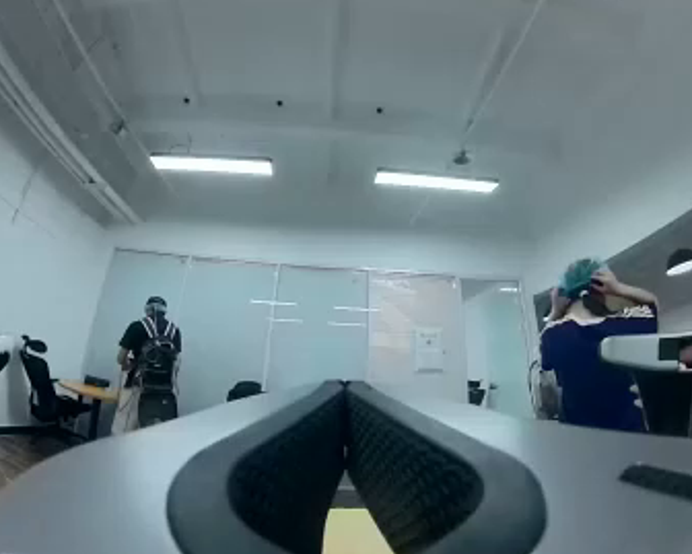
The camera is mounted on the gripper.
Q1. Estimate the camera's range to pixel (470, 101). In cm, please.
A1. Roughly 295.8 cm.

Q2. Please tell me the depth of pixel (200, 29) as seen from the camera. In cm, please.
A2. 219.8 cm.

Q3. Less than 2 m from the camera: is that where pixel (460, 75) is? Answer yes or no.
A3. No.

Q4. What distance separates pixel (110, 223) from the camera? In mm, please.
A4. I'd say 3663 mm.

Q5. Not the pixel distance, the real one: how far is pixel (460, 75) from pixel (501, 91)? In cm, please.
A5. It comes to 52.6 cm.

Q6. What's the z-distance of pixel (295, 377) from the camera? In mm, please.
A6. It's about 3327 mm away.

